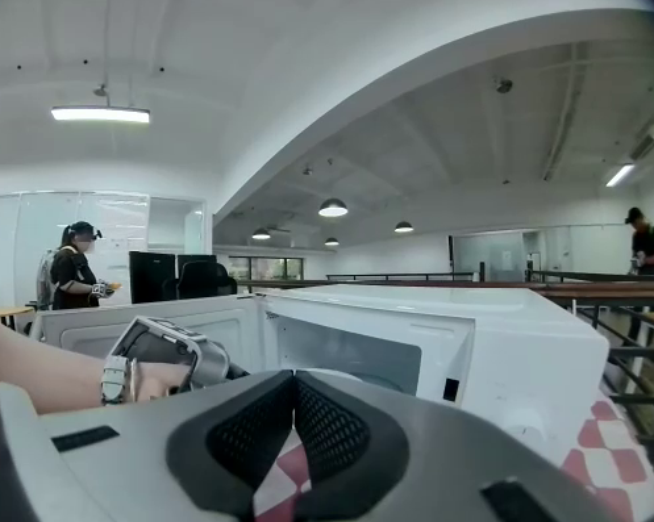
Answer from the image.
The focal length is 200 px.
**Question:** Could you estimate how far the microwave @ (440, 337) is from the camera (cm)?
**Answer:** 16.2 cm.

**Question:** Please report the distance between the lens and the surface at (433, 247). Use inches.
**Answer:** 226.5 in.

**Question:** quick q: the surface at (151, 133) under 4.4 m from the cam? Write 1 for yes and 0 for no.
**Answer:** 1

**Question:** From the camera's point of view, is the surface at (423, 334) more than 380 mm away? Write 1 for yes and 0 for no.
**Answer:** 0

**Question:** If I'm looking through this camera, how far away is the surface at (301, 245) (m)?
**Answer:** 6.612 m.

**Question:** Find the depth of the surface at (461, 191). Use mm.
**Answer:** 4965 mm.

